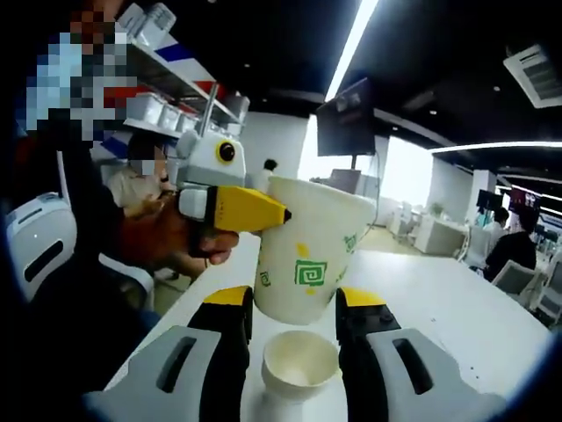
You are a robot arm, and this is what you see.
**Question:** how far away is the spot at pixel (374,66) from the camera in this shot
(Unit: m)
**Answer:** The camera is 2.015 m from the spot at pixel (374,66).

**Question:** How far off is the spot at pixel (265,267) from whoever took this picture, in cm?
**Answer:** I'd estimate 10.7 cm.

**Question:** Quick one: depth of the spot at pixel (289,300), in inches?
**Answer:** Its depth is about 3.9 in.

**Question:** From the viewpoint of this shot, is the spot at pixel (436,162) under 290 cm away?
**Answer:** nope

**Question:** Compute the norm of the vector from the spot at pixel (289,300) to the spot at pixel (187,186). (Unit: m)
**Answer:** They're about 0.144 m apart.

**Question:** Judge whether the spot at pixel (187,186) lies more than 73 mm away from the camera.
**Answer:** yep

